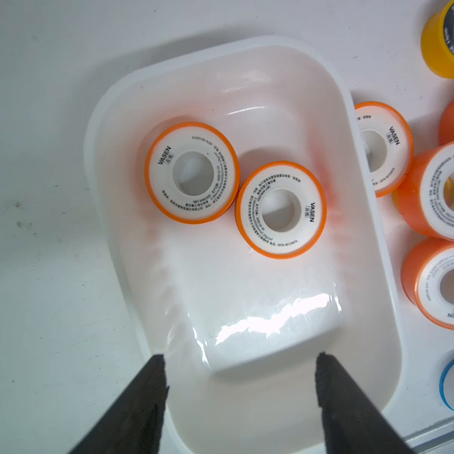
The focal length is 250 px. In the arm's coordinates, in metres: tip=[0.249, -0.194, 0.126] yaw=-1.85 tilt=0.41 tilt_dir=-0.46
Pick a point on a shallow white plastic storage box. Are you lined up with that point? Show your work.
Shallow white plastic storage box: at (244, 298)
Where the gripper would land: (239, 276)
Error right in the picture ≈ 0.005 m
Error up in the picture ≈ -0.018 m
Picture right, in the arm's axes = (cos(yaw), sin(yaw)) = (cos(-1.85), sin(-1.85)) = (-0.276, -0.961)
Picture up, in the arm's axes = (-sin(yaw), cos(yaw)) = (0.961, -0.276)
Move = error right × picture right + error up × picture up = 0.005 × (-0.276, -0.961) + (-0.018) × (0.961, -0.276) = (-0.019, 0.000) m
Goal = tip + move = (0.249, -0.194) + (-0.019, 0.000) = (0.230, -0.194) m
Distance to move = √((-0.019)² + 0.000²) = 0.019 m
Lined up (within 0.02 m)? 0.019 < 0.02, so yes
